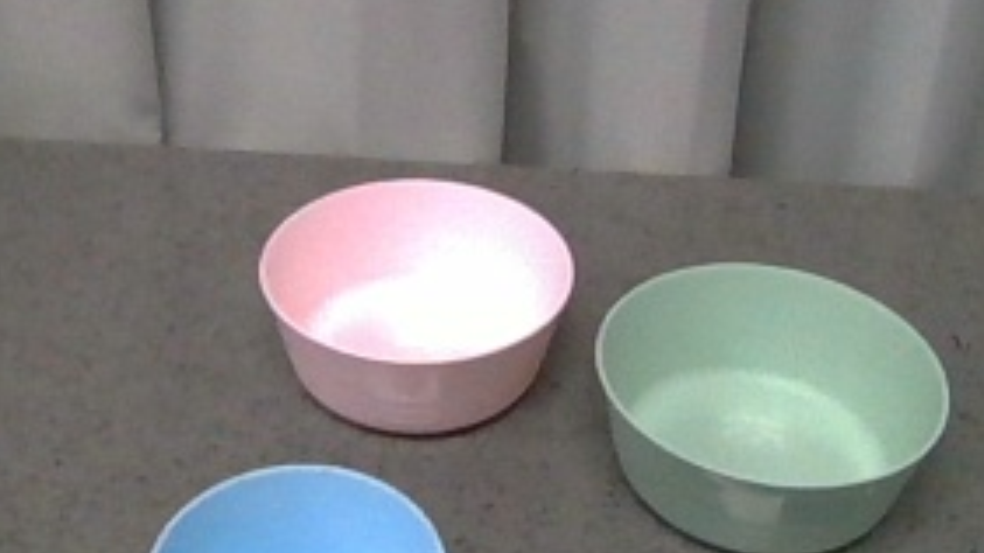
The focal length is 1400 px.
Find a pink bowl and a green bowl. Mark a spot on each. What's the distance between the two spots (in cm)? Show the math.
Pink bowl: at (418, 292), depth ≈ 58.7 cm
Green bowl: at (775, 404), depth ≈ 52.5 cm
Offset in the image plane ≈ 13.8 cm
Depth offset = 58.7 - 52.5 = 6.2 cm
Total distance = √(offset in the image plane² + depth offset²) = √(13.8² + 6.2²) = 15.1 cm
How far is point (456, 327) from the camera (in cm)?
57.2
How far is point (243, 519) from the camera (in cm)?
38.7
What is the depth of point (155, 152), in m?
0.70
